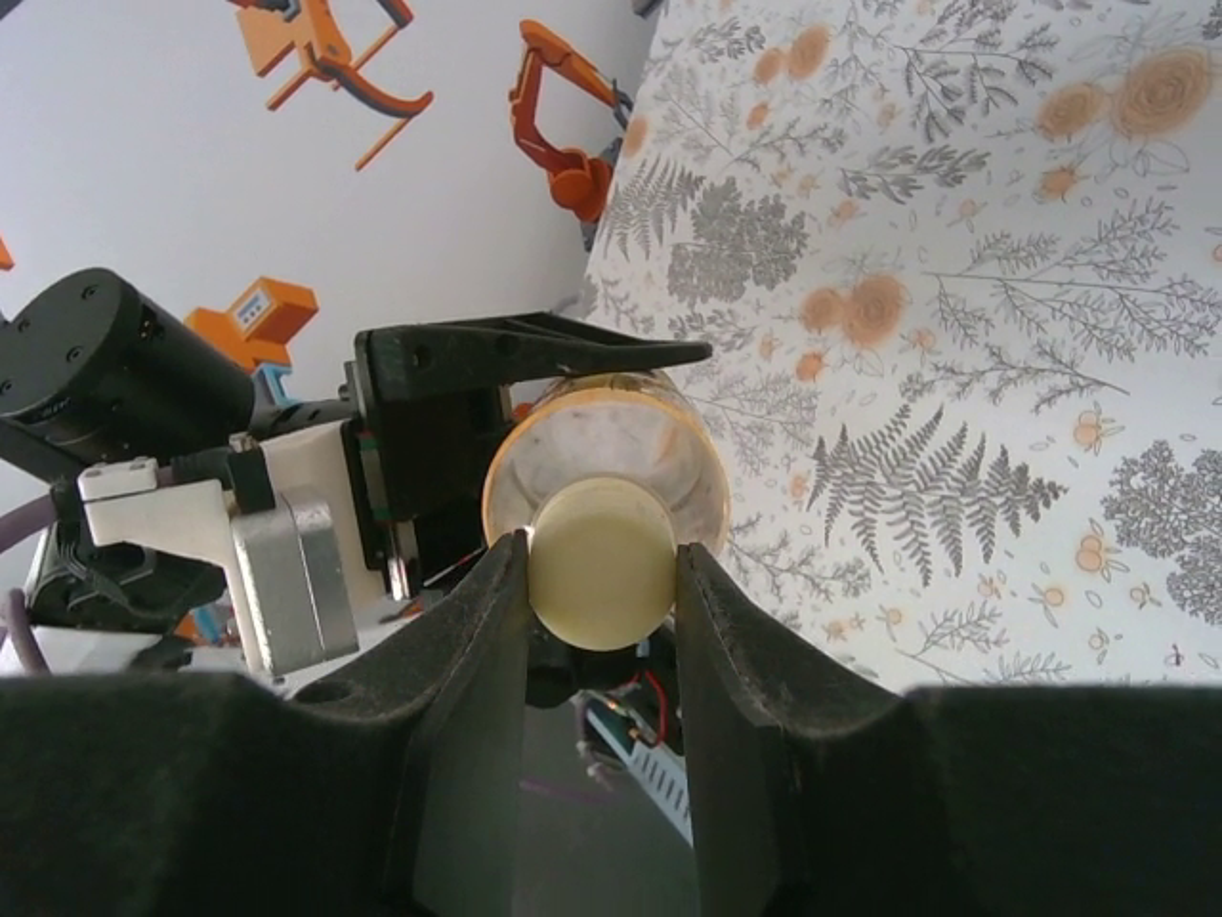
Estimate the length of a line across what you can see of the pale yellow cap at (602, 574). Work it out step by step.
True size ≈ 3.4 cm
Opposite edges: (602, 478), (602, 650)
Apparent size = 650 - 478 = 172 px
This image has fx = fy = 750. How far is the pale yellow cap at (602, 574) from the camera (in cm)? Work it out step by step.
Depth = focal length * true size / apparent size = 750 * 3.4 / 172 = 14.8 cm
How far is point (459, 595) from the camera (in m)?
0.11
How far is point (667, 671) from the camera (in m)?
0.56
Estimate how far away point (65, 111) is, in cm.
56.9
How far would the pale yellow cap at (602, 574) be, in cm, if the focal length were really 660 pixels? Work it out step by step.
Depth = focal length * true size / apparent size = 660 * 3.4 / 172 = 13.0 cm
